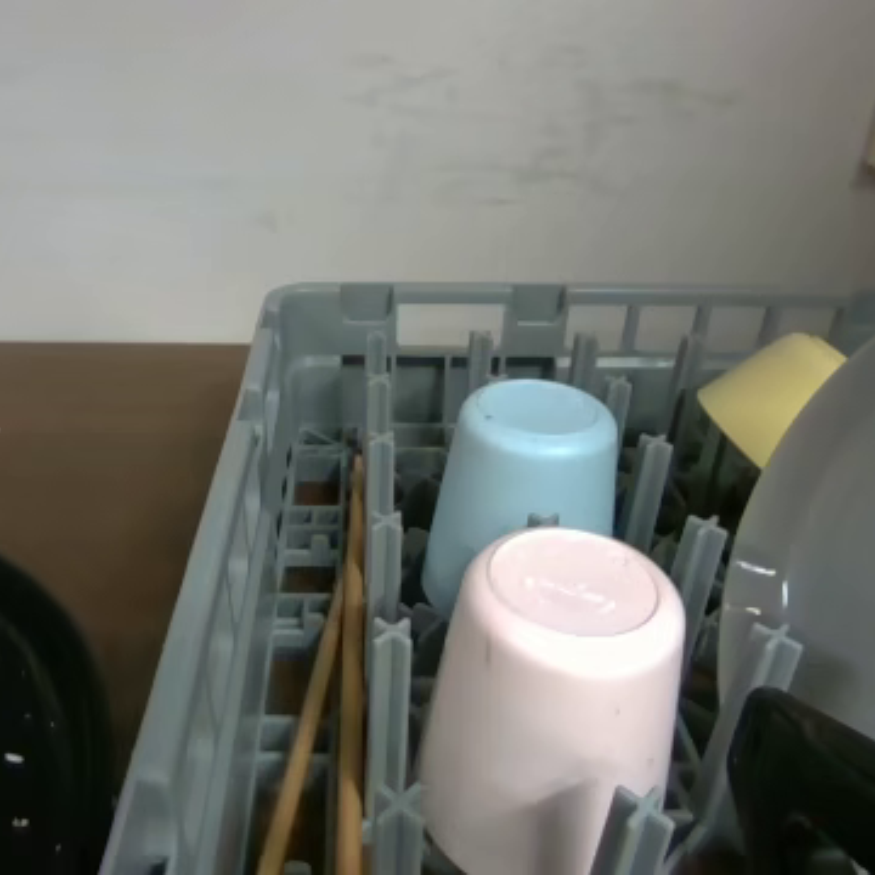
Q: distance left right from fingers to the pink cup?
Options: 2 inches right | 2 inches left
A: 2 inches right
